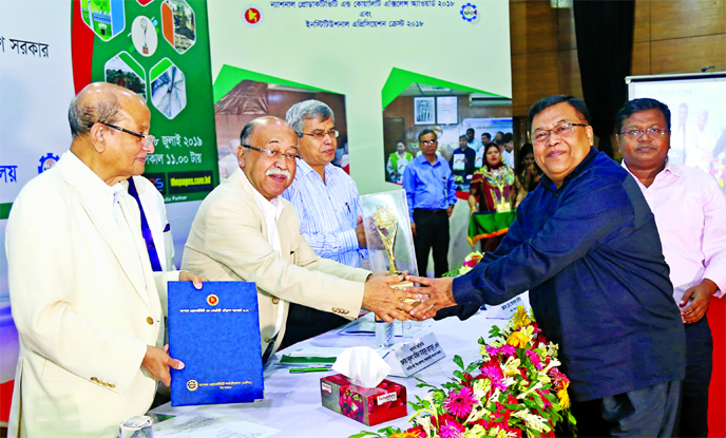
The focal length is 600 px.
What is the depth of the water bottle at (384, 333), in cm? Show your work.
Edge pixels: (377, 315), (378, 347)
Physical span ≈ 13.6 cm
Span in pixels = √((378 − 377)² + (347 − 315)²) = 32 px
Depth = focal length × physical span ÷ span in pixels = 600 × 13.6 ÷ 32 = 255.0 cm
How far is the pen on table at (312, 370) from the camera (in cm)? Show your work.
Edge pixels: (288, 370), (330, 368)
Physical span ≈ 15.8 cm
Span in pixels = √((330 − 288)² + (370 − 368)²) = 42 px
Depth = focal length × physical span ÷ span in pixels = 600 × 15.8 ÷ 42 = 225.7 cm
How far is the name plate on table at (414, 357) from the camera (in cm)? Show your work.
Edge pixels: (389, 375), (442, 348)
Physical span ≈ 21.8 cm
Span in pixels = √((442 − 389)² + (375 − 348)²) = 59 px
Depth = focal length × physical span ÷ span in pixels = 600 × 21.8 ÷ 59 = 221.7 cm
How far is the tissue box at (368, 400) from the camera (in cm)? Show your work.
Edge pixels: (320, 395), (406, 406)
Physical span ≈ 25.9 cm
Span in pixels = √((406 − 320)² + (406 − 395)²) = 87 px
Depth = focal length × physical span ÷ span in pixels = 600 × 25.9 ÷ 87 = 178.6 cm
